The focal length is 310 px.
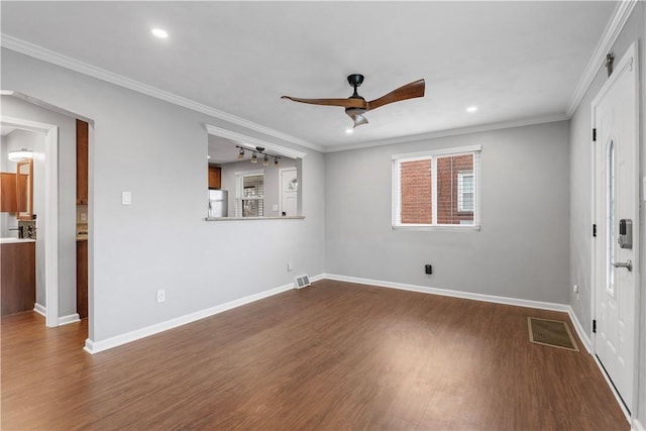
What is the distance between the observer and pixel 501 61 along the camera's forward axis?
2.61 meters

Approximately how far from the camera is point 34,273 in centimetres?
413

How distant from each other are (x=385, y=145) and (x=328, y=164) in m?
1.18

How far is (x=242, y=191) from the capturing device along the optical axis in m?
7.83

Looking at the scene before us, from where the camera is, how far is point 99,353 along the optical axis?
2.80 meters

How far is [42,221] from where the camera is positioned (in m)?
3.86

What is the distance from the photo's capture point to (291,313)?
13.0ft

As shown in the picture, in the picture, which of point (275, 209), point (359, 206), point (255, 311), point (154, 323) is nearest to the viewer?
point (154, 323)

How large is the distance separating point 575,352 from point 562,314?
1.28m

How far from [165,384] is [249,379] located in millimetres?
618

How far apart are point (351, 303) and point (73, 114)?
148 inches

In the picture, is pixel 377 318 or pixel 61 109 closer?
pixel 61 109

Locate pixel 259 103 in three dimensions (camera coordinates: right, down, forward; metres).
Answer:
(-0.73, -1.30, 3.62)

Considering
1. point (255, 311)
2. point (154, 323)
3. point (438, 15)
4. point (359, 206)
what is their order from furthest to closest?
point (359, 206), point (255, 311), point (154, 323), point (438, 15)

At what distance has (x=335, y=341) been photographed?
3.09 metres

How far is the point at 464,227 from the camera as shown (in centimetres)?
468

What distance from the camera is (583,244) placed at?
315 cm

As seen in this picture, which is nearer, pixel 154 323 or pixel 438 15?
pixel 438 15

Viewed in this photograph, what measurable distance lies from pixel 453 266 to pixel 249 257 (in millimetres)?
3060

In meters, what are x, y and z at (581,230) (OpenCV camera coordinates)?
(2.70, 0.16, 3.25)

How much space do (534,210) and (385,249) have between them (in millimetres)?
2234

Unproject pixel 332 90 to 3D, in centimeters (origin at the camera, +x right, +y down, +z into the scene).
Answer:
(10, -129, 322)

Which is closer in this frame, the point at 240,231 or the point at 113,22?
the point at 113,22
